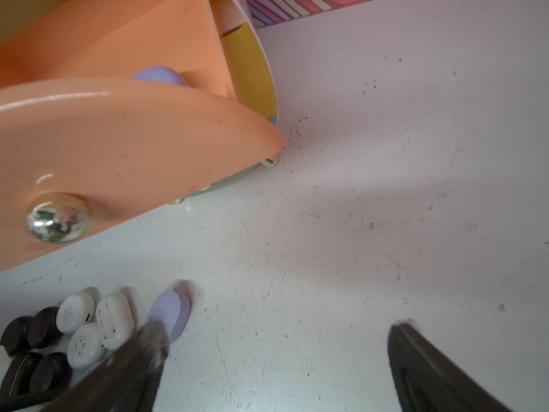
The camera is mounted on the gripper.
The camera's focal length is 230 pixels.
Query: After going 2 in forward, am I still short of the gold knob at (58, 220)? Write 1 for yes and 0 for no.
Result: 0
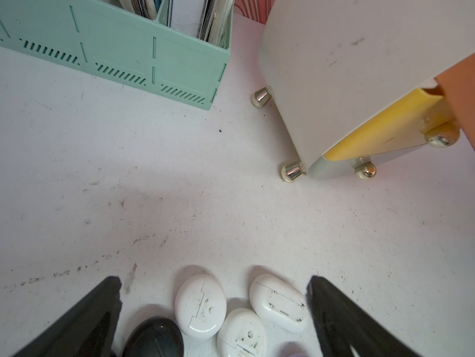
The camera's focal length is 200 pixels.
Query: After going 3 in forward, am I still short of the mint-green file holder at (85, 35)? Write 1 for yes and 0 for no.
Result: 1
